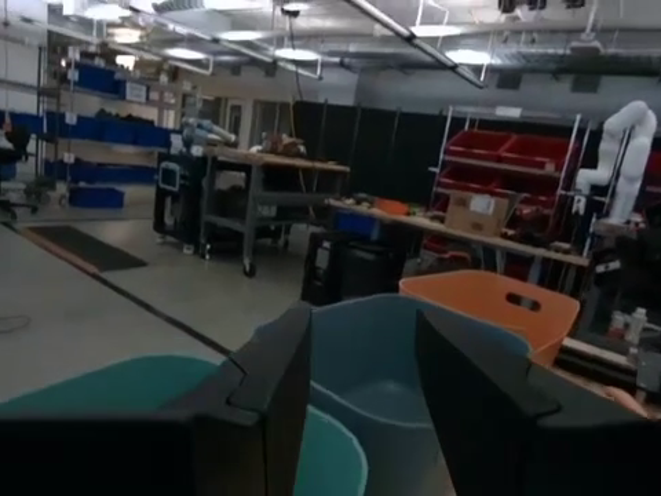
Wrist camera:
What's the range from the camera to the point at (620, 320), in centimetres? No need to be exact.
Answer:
roughly 245 centimetres
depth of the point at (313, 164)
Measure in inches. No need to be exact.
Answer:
roughly 158 inches
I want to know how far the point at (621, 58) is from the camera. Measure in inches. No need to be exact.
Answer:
roughly 167 inches
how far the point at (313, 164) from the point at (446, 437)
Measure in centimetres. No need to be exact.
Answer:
roughly 400 centimetres
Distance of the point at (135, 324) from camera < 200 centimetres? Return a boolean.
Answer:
false
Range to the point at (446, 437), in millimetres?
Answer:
roughly 86 millimetres
